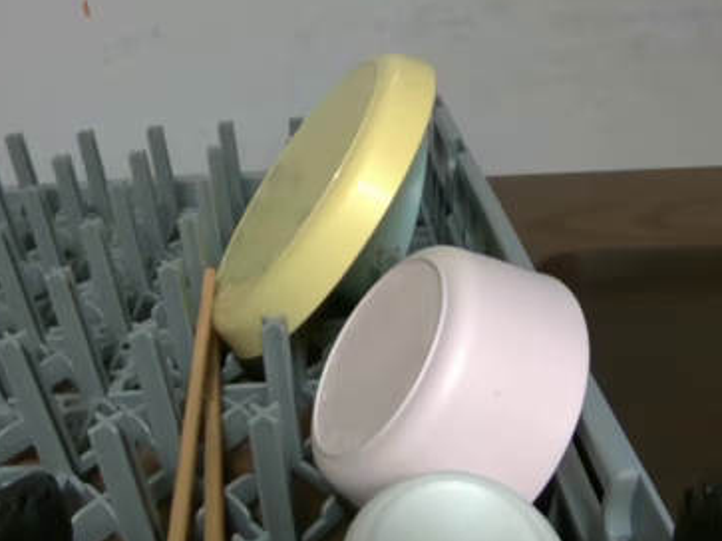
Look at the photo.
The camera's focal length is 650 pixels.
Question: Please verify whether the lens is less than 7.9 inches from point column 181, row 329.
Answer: no

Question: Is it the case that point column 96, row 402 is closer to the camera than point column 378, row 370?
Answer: no

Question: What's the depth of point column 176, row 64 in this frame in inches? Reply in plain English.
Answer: Maybe 22.2 inches.

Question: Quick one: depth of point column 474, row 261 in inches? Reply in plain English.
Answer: 9.4 inches from the camera.

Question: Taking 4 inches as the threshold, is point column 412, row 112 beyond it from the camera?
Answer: yes

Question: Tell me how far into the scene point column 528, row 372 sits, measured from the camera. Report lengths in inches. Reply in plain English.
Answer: Around 8.2 inches.

